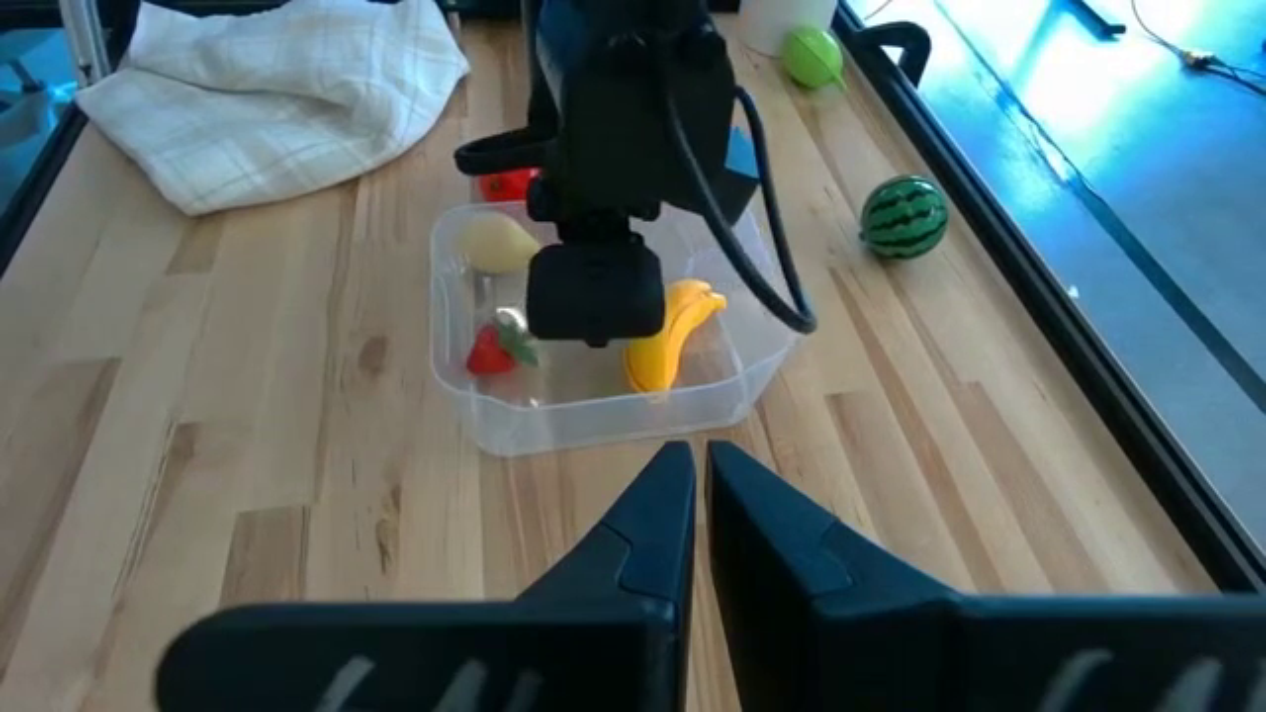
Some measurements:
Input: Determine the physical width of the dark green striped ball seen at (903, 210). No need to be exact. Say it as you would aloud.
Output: sixty millimetres
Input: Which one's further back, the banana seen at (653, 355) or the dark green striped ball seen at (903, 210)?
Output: the dark green striped ball
